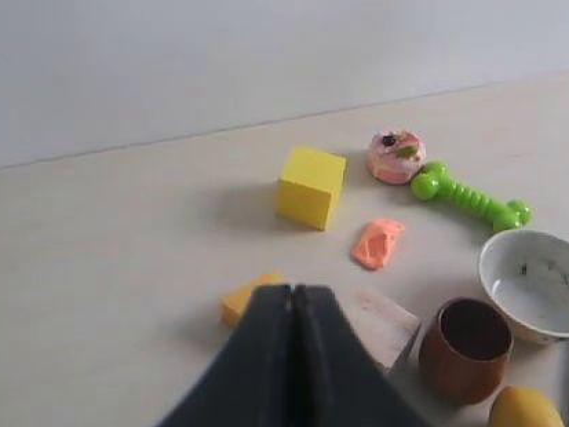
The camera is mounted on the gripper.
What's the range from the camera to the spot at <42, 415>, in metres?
About 0.600 meters.
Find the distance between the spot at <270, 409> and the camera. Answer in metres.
About 0.079 meters.
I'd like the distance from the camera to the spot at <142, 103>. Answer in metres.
About 0.788 meters.
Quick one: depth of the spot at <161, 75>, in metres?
About 0.764 meters.
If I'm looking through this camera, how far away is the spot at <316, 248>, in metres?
About 0.741 meters.
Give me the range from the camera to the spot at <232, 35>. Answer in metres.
About 0.755 meters.
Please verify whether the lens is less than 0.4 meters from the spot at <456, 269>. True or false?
False.
